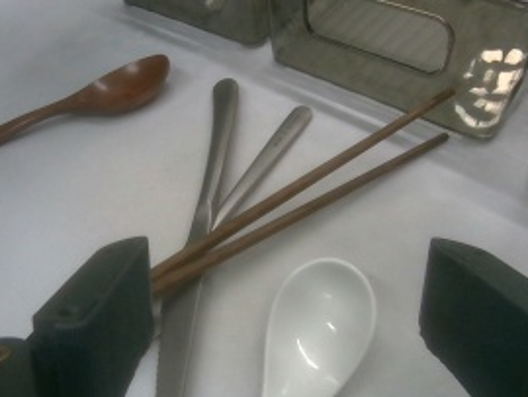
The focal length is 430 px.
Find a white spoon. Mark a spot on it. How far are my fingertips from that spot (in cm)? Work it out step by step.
Where the fingertips would meet: at (281, 259), depth ≈ 11.2 cm
White spoon: at (313, 343), depth ≈ 17.2 cm
Forward = object depth − fingertip depth = 17.2 − 11.2 = 6.0 cm
Right of the fingertips ≈ 1.8 cm
Down from the fingertips ≈ 3.7 cm
Distance = √(forward² + right² + down²) = √(6.0² + 1.8² + 3.7²) = 7.3 cm
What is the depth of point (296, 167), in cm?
23.8
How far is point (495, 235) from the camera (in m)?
0.199
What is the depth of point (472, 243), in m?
0.199
